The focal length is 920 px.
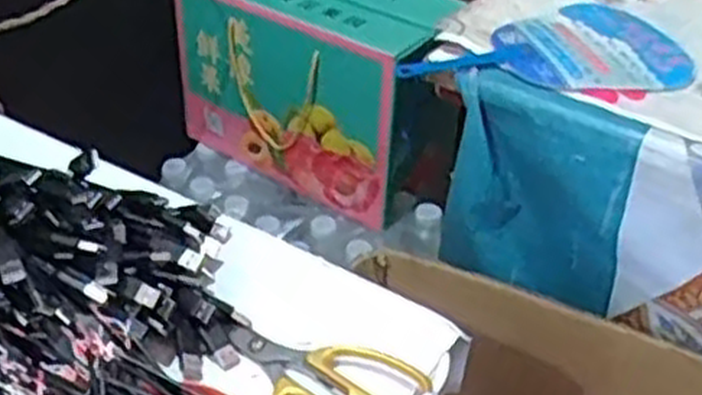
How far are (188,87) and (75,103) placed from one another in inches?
6.20

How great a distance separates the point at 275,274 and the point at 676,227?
32.5cm

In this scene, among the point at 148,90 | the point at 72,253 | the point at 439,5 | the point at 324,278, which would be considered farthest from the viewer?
the point at 148,90

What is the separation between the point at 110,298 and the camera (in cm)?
52.0

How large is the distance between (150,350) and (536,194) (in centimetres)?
40.3

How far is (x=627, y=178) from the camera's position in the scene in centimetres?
75.7

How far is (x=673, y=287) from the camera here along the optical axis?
2.548 feet

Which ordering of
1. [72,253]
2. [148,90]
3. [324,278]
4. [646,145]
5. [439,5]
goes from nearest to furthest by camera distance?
[72,253], [324,278], [646,145], [439,5], [148,90]

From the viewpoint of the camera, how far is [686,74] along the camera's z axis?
802 millimetres

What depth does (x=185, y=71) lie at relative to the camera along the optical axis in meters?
1.162

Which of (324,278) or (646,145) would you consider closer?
(324,278)

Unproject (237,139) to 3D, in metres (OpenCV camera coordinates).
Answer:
(-0.145, -0.074, 1.167)

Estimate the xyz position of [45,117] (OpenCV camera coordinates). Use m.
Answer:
(-0.354, -0.092, 1.047)

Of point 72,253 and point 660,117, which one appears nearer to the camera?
point 72,253

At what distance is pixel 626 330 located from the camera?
32.27 inches

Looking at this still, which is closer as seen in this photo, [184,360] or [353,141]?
[184,360]

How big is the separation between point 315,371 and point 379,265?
387 mm

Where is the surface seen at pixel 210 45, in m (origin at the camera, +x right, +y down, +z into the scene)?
(-0.171, -0.185, 1.108)

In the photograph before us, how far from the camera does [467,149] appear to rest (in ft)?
2.730

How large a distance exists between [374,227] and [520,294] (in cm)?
27.0

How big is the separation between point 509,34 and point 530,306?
0.250 metres

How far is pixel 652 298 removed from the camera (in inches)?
31.80

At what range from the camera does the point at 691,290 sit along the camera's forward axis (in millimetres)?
765
